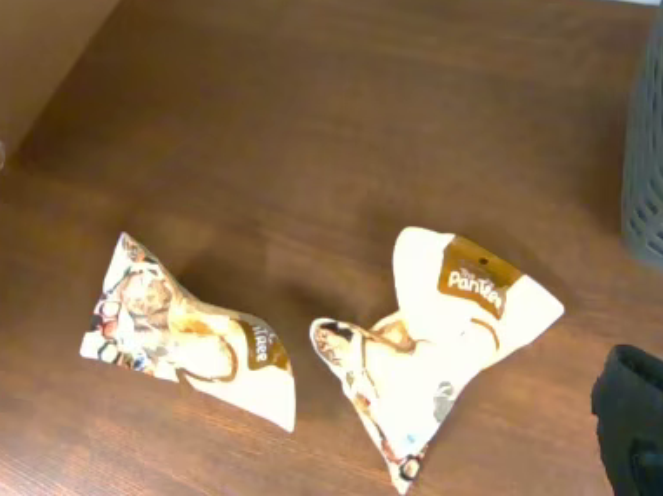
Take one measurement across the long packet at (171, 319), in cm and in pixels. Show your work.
Actual size ≈ 18.1 cm
Endpoints: (102, 294), (290, 362)
Size in the image = √((290 - 102)² + (362 - 294)²) = 200 px
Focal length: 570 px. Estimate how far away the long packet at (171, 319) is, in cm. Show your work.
Depth = focal length · actual size / size in the image = 570 · 18.1 / 200 = 51.6 cm
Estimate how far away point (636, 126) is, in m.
0.518
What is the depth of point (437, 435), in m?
0.466
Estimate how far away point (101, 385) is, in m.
0.522
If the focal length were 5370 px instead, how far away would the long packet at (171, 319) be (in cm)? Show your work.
Depth = focal length · actual size / size in the image = 5370 · 18.1 / 200 = 486.0 cm
